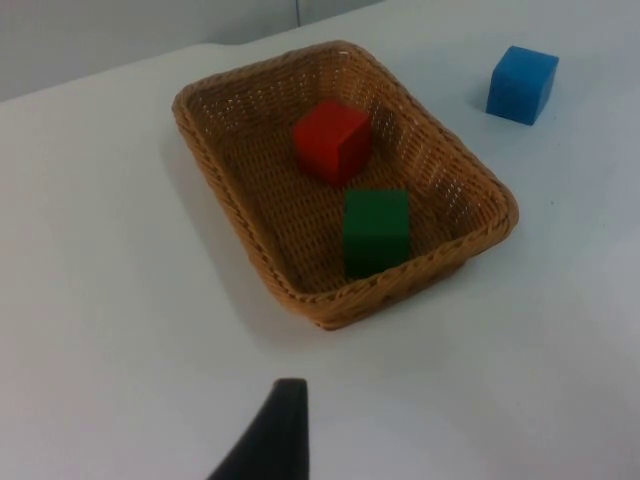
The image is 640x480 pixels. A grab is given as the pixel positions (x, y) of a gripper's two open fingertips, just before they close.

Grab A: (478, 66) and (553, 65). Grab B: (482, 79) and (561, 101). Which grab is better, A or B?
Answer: B

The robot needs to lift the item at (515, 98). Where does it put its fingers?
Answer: [[486, 81], [556, 101]]

